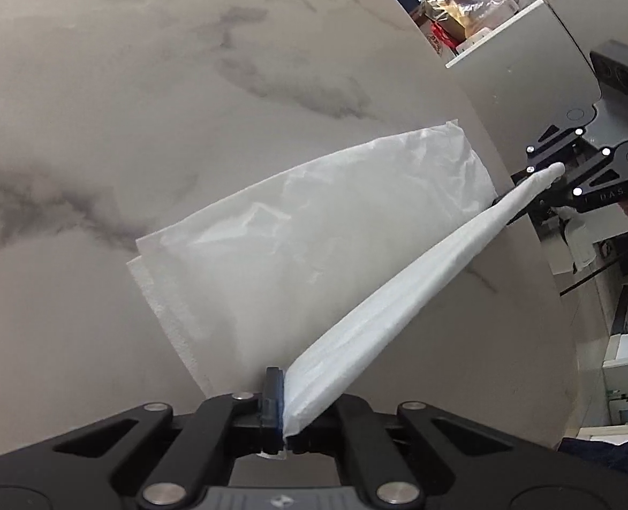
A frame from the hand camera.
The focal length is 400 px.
Relative to the camera, point (43, 264) sits at a depth of 5 inches.
Seen from the camera, the white shopping bag at (318, 234) lies at a depth of 7 inches.
The z-distance from the camera to the marble desk at (77, 73) is 6 inches.
